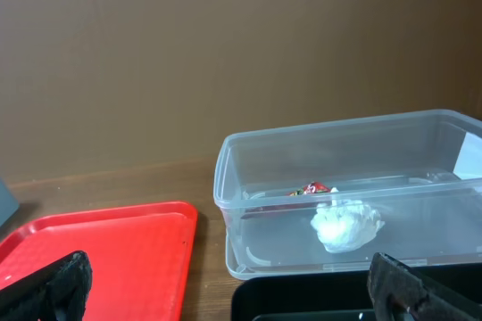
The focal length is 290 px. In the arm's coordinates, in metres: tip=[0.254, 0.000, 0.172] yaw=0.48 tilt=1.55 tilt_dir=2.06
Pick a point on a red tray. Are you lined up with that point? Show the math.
Red tray: pixel (134, 239)
Where the gripper would land if lowered straight down: below the image
Offset right in the image: about -0.169 m
Offset up in the image: about 0.252 m
Image right, in the arm's axes = (cos(yaw), sin(yaw)) = (cos(0.48), sin(0.48)) = (0.887, 0.462)
Image up, in the arm's axes = (-sin(yaw), cos(yaw)) = (-0.462, 0.887)
Move = offset right * image right + offset up * image up = -0.169 * (0.887, 0.462) + 0.252 * (-0.462, 0.887) = (-0.266, 0.145) m
Goal = tip + move = (0.254, 0.000) + (-0.266, 0.145) = (-0.012, 0.145) m
Distance to move = sqrt((-0.266)^2 + 0.145^2) = 0.303 m
Lined up (within 0.02 m)? 0.303 >= 0.02, so no
